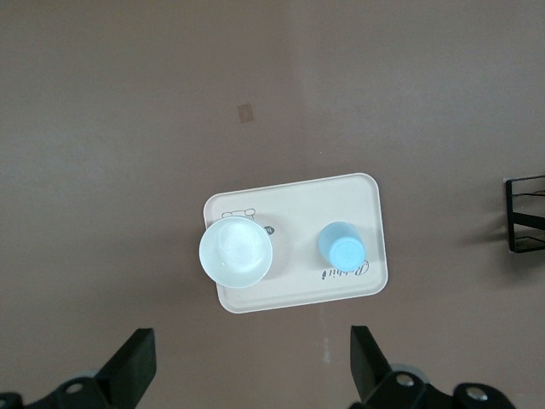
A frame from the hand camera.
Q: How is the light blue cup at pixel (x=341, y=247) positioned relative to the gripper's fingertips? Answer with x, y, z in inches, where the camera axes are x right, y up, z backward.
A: (4.4, 0.1, -13.3)
